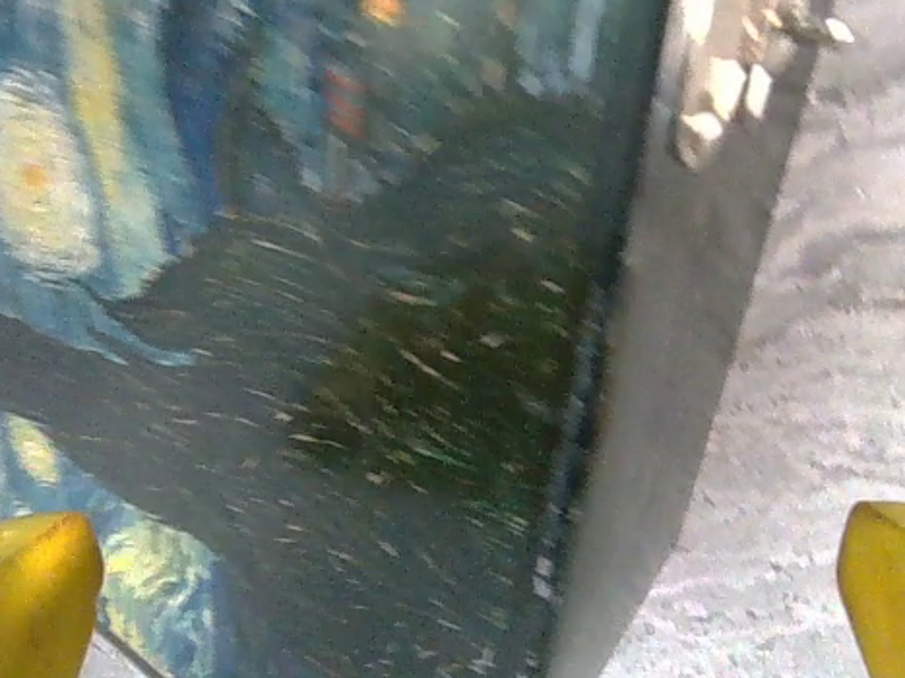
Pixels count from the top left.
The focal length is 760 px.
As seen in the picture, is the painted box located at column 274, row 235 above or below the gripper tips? Above.
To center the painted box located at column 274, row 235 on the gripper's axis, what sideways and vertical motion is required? Left by 2.1 centimetres / up by 3.7 centimetres.
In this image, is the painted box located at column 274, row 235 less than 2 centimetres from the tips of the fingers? No.
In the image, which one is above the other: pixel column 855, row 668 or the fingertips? The fingertips.
